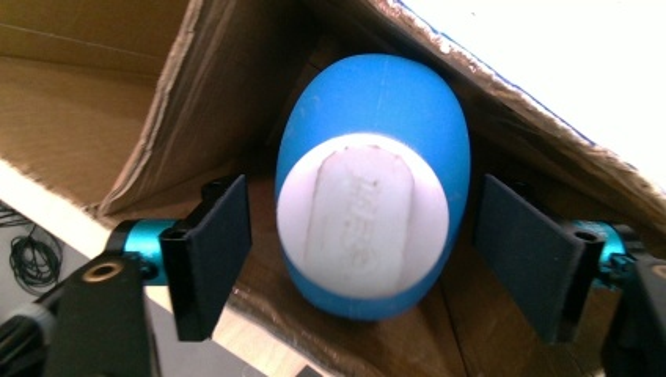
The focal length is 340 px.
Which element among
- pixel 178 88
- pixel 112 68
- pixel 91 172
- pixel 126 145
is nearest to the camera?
pixel 178 88

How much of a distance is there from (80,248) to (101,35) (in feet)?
0.793

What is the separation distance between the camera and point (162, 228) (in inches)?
3.02

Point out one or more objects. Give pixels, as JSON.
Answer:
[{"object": "blue bottle", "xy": [374, 148]}, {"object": "white cap", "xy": [362, 208]}]

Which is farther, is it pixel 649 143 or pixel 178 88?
pixel 649 143

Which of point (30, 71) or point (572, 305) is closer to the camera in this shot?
point (572, 305)

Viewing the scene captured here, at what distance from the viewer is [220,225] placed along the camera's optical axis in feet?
0.273

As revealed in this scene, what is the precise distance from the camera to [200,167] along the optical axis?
0.495ft

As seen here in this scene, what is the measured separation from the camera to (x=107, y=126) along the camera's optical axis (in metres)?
0.148

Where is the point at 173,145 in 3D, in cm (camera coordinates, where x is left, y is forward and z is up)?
(5.2, 11.2, 1.4)

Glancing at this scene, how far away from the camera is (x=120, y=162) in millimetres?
132

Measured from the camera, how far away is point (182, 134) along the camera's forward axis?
0.114m

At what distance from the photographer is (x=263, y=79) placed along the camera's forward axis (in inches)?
6.55

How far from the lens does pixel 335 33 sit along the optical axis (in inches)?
8.68

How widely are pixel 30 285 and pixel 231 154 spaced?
151.1cm

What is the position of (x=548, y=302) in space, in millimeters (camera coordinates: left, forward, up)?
(-48, 76, -25)

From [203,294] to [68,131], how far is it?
102mm

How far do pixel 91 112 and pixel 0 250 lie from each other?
59.83 inches
